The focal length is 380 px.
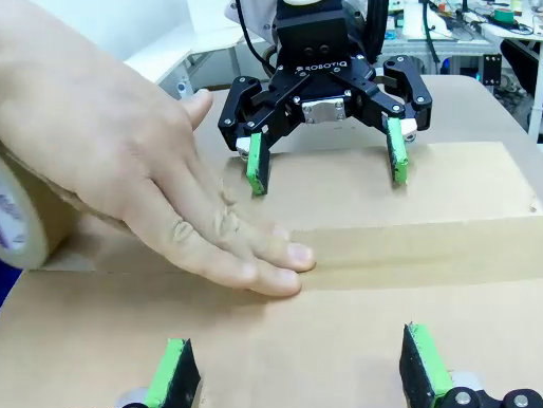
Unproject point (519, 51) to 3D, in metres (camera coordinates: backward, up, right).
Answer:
(-1.640, 0.834, 1.319)

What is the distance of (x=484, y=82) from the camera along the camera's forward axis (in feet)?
4.79

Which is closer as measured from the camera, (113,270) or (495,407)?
(495,407)

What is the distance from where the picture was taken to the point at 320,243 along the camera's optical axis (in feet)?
0.68

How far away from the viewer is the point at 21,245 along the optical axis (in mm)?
205

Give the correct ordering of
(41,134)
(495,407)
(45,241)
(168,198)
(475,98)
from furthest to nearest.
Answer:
1. (475,98)
2. (45,241)
3. (168,198)
4. (41,134)
5. (495,407)

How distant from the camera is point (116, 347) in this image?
169 mm

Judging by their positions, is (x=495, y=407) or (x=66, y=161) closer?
(x=495, y=407)

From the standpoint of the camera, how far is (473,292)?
0.535 ft

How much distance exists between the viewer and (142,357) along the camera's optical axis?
0.16m

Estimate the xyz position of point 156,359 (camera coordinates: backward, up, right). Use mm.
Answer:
(-160, -71, -53)

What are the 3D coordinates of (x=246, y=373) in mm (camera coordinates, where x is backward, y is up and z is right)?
(-150, -71, -10)

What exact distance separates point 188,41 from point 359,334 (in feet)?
6.04

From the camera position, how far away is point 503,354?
0.438ft

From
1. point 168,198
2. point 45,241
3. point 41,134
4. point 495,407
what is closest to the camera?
point 495,407

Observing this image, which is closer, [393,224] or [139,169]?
[139,169]

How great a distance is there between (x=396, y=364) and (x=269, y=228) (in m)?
0.11

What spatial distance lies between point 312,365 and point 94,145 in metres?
0.13

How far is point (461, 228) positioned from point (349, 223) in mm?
65

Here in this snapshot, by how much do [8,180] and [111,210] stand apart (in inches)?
3.02

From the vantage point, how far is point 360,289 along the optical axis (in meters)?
0.18

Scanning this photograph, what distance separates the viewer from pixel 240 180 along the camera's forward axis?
0.883ft

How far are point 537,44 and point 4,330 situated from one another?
2.25 meters
